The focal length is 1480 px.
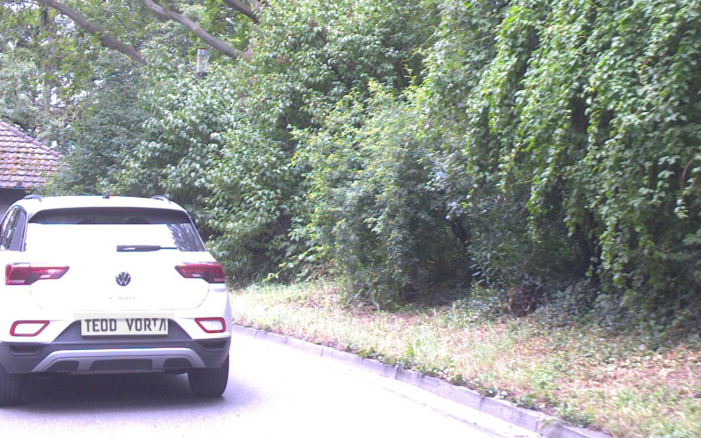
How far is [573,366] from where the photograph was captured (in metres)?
11.5

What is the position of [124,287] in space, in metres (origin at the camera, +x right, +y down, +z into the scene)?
(-1.54, 0.46, 10.09)

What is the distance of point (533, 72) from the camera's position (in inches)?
502

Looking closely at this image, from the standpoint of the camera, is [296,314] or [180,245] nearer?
[180,245]

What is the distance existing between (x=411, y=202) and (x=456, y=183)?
50 centimetres

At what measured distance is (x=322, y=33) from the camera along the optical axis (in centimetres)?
1958

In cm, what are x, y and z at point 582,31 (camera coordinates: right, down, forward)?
(174, -140, 1113)

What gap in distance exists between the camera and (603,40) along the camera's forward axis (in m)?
10.9

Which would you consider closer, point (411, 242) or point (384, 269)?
point (411, 242)

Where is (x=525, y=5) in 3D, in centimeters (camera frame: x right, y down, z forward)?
(148, -179, 1249)

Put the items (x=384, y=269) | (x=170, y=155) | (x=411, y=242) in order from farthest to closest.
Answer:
1. (x=170, y=155)
2. (x=384, y=269)
3. (x=411, y=242)

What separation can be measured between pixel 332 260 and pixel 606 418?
1049cm

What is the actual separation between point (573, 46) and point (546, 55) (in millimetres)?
1026

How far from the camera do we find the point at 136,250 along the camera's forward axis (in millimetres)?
10185

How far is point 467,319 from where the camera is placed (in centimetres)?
1450

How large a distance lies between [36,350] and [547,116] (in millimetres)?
4488

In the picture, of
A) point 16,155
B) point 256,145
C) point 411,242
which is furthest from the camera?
point 16,155

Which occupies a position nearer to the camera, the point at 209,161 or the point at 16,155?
the point at 209,161

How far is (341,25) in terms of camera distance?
19.6 m

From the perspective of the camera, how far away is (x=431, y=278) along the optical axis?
51.9 ft

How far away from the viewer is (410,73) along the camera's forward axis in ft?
64.8

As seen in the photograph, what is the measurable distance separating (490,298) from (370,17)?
5182 millimetres

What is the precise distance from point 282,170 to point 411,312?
4202mm
